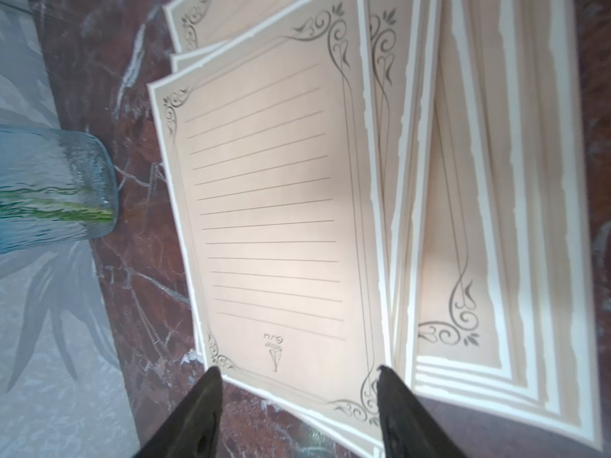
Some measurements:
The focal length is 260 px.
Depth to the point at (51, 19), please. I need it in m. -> 0.320 m.
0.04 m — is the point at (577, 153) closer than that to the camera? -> No.
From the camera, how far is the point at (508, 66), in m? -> 0.103 m.
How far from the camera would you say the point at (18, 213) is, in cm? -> 23.4 cm.
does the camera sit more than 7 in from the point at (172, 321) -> Yes.
